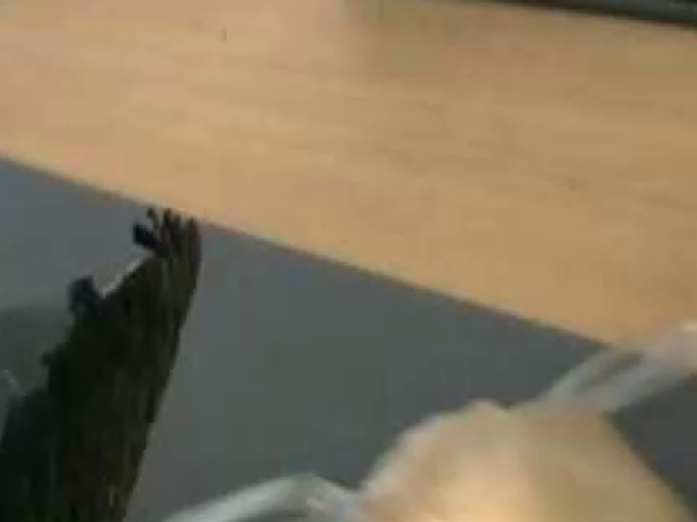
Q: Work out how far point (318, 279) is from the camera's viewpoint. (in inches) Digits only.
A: 11.7
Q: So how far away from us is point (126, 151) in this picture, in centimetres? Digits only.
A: 38.3
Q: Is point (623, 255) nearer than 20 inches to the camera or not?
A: yes
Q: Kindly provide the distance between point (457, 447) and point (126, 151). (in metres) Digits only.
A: 0.256
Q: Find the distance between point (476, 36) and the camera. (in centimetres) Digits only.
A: 37.4
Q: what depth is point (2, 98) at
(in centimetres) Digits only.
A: 44.2
